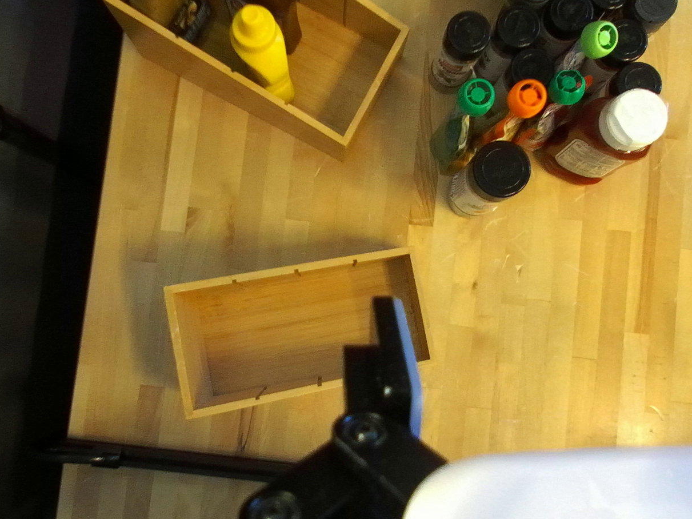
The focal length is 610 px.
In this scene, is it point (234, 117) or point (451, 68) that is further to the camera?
point (234, 117)

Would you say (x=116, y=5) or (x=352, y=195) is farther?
(x=352, y=195)

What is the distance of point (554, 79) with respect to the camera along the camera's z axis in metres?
0.574

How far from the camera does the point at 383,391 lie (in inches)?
4.48

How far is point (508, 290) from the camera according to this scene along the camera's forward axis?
688 millimetres

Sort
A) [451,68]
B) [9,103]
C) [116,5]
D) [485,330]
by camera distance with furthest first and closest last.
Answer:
[9,103], [485,330], [451,68], [116,5]

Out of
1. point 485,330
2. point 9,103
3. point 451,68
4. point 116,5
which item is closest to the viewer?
point 116,5

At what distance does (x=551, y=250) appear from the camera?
2.276 ft

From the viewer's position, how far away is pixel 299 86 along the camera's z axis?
693 mm

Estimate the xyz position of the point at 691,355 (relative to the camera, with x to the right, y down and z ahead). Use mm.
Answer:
(386, 108, 688)

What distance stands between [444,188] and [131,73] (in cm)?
38.7

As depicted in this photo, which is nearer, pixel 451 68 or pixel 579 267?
pixel 451 68

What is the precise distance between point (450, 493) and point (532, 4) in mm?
627

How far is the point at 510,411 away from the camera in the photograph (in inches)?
26.53

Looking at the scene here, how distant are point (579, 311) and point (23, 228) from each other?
2.333ft

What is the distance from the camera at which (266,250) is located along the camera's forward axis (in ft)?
2.238

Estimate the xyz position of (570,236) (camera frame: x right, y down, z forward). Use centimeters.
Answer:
(25.5, -2.6, 69.6)

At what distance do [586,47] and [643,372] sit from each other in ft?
1.177

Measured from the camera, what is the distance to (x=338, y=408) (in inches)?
26.25

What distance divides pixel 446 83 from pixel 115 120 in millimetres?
380

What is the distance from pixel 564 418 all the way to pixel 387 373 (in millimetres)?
626

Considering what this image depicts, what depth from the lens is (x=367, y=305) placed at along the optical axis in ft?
2.205

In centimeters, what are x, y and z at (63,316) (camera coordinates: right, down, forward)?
(-42.3, 8.6, 88.1)
